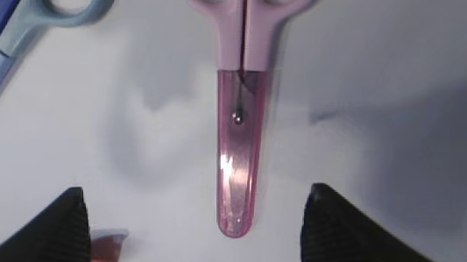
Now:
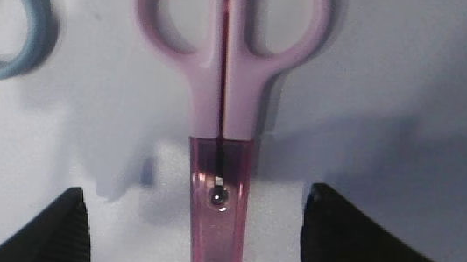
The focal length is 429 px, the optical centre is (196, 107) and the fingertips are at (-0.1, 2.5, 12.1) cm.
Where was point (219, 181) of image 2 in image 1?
[240, 105]
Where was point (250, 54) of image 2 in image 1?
[264, 3]
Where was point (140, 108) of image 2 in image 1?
[179, 48]
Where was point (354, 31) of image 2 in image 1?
out of view
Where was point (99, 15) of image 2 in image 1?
out of view
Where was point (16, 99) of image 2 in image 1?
[83, 43]
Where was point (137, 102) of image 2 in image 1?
[176, 43]
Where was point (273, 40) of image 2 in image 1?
out of view
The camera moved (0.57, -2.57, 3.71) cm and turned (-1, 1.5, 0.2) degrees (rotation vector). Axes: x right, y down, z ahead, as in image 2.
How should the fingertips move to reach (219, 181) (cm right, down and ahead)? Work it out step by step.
Match in image 1: (240, 105)
Lens distortion: small
With the camera's turn undone = (240, 105) rotated by (1, -1.5, -0.2) degrees = (229, 97)
Shift in y = 97 − 181 = -84 px
Pixels from centre = 97 − 107 = -10 px
Depth = (focal length × move down − pixels from centre × move ahead) / shift = (429 × (-2.57) − (-10) × 3.71) / (-84) = (-1102.53 − (-37.1)) / (-84) = -1065.43 / (-84) = 12.7 cm
Right of the camera = (x − centre x) × depth / focal length = (219 − 196) × 12.7 / 429 = 0.7 cm
Down from the camera = (y − centre y) × depth / focal length = (181 − 107) × 12.7 / 429 = 2.2 cm
From the fingertips = (right, down, depth) − fingertips = (0.7, 2.2, 12.7) − (-0.1, 2.5, 12.1) = (0.8, -0.3, 0.6) cm
Between the fingers? maybe
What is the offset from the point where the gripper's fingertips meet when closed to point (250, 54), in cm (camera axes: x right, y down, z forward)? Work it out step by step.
Match in image 1: (264, 3)
Lens distortion: small
With the camera's turn undone = (264, 3) rotated by (1, -1.5, -0.2) degrees = (252, -5)
Shift in y = -5 − 54 = -59 px
Pixels from centre = -5 − 107 = -112 px
Depth = (focal length × move down − pixels from centre × move ahead) / shift = (429 × (-2.57) − (-112) × 3.71) / (-59) = (-1102.53 − (-415.52)) / (-59) = -687.01 / (-59) = 11.6 cm
Right of the camera = (x − centre x) × depth / focal length = (250 − 196) × 11.6 / 429 = 1.5 cm
Down from the camera = (y − centre y) × depth / focal length = (54 − 107) × 11.6 / 429 = -1.4 cm
From the fingertips = (right, down, depth) − fingertips = (1.5, -1.4, 11.6) − (-0.1, 2.5, 12.1) = (1.6, -3.9, -0.5) cm
Between the fingers? no
